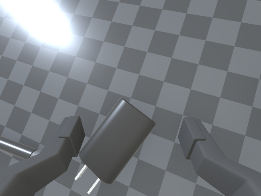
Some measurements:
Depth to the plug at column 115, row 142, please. 0.082 m
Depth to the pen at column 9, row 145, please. 0.111 m
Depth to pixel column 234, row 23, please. 0.108 m
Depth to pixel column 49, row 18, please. 0.140 m
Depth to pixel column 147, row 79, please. 0.112 m
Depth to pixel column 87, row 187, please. 0.105 m
